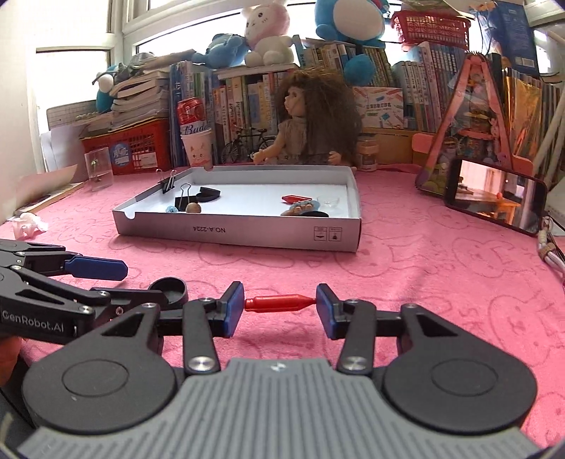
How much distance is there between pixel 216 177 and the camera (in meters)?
0.49

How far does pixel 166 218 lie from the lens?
10.81 inches

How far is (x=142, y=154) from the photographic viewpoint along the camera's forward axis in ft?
2.22

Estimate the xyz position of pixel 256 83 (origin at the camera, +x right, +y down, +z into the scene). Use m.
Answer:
(-0.057, -0.359, 0.601)

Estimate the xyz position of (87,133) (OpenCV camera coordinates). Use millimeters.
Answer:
(-669, -317, 700)

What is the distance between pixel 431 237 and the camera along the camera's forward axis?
262 mm

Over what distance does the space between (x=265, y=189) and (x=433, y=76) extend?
48.5cm

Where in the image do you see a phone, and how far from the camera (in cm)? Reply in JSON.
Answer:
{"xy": [494, 201], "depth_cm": 28.2}

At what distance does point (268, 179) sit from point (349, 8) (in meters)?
0.49

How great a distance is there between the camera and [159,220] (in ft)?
0.91

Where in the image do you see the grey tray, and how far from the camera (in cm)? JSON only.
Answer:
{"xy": [240, 238], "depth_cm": 26.5}

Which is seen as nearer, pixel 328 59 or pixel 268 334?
pixel 268 334

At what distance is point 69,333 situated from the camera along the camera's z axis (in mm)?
86

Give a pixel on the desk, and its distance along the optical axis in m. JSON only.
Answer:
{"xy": [406, 268], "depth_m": 0.217}

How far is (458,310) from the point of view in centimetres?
16.0

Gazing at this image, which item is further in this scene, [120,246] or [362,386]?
[120,246]

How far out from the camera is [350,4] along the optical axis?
18.23 inches

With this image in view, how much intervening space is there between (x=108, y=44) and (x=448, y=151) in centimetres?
118.2

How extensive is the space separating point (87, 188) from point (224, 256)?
61.5 cm

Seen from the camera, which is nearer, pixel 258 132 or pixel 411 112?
pixel 411 112
